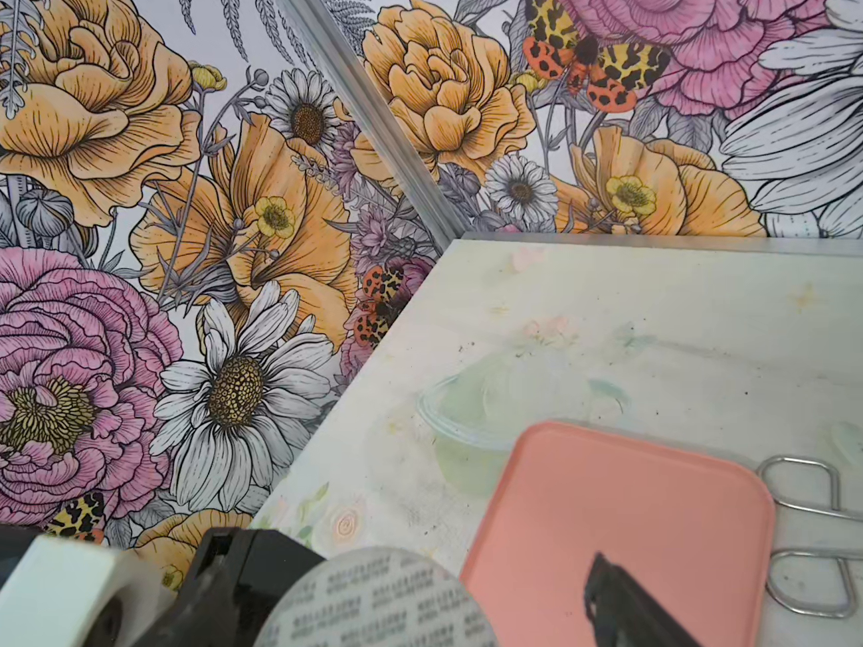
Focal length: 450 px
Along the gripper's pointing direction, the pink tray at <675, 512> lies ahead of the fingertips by 21 centimeters.
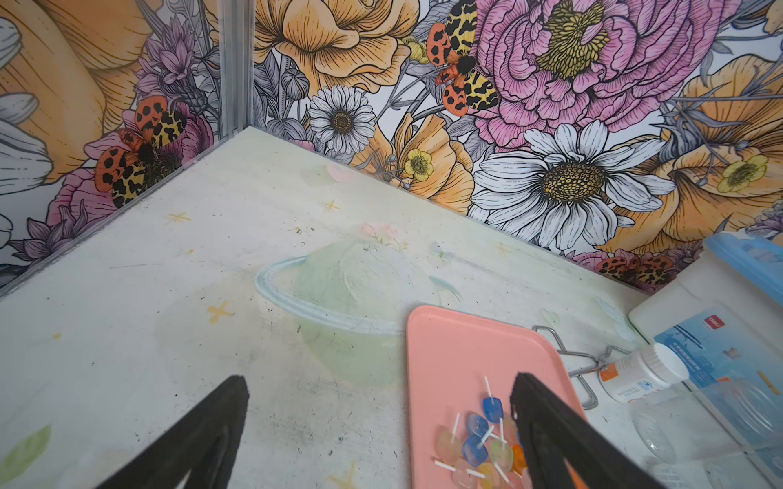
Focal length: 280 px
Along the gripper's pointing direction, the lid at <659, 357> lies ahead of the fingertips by 17 centimeters.
